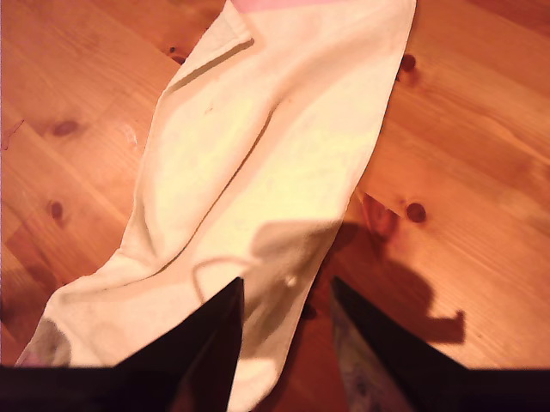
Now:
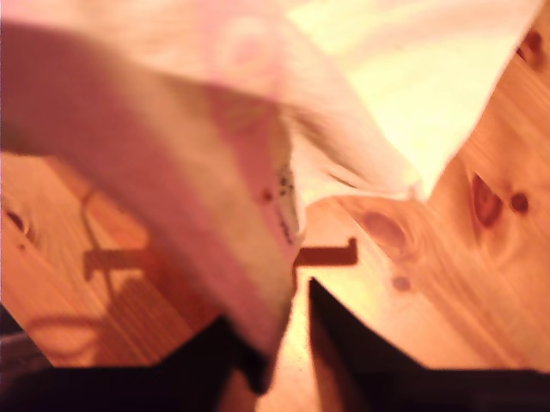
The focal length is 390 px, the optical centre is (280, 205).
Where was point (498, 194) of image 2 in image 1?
[391, 208]
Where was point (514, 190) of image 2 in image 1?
[407, 201]
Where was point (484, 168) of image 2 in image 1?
[374, 187]
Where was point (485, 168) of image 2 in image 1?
[375, 187]
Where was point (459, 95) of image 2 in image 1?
[341, 127]
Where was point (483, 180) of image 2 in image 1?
[375, 198]
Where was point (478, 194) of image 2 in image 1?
[371, 212]
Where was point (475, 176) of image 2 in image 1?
[366, 196]
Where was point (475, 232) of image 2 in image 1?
[374, 249]
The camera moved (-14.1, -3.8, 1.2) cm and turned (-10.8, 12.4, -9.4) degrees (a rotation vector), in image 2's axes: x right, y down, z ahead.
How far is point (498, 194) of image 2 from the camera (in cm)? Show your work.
Same point in image 1: (391, 208)
Lens distortion: small
Without the rotation = (391, 208) rotated by (10.8, -12.4, 9.4) degrees = (309, 146)
Shift in x = 309 - 498 = -189 px
Pixels from centre = 309 - 280 = 29 px
Depth = (focal length · move right - pixels from centre · move ahead) / shift = (390 · (-14.1) - 29 · 1.2) / (-189) = (-5499 - 34.8) / (-189) = -5533.8 / (-189) = 29.3 cm
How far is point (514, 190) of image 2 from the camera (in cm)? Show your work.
Same point in image 1: (407, 201)
Lens distortion: small
Without the rotation = (407, 201) rotated by (10.8, -12.4, 9.4) degrees = (325, 142)
Shift in x = 325 - 514 = -189 px
Pixels from centre = 325 - 280 = 45 px
Depth = (focal length · move right - pixels from centre · move ahead) / shift = (390 · (-14.1) - 45 · 1.2) / (-189) = (-5499 - 54) / (-189) = -5553 / (-189) = 29.4 cm
